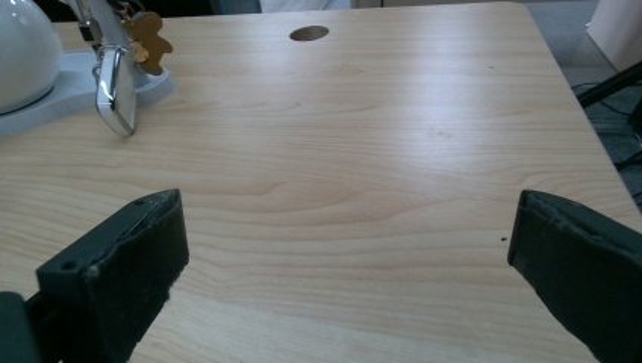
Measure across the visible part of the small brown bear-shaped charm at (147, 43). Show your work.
Physical span ≈ 3.0 cm
Endpoints: (132, 50), (162, 38)
Span in pixels = √((162 − 132)² + (50 − 38)²) = 32 px
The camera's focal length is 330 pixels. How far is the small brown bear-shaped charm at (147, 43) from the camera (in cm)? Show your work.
Depth = focal length × physical span ÷ span in pixels = 330 × 3.0 ÷ 32 = 30.9 cm
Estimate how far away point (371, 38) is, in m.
0.374
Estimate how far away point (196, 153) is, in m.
0.254
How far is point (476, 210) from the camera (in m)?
0.185
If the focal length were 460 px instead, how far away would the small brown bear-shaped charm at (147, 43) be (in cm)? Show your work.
Depth = focal length × physical span ÷ span in pixels = 460 × 3.0 ÷ 32 = 43.1 cm
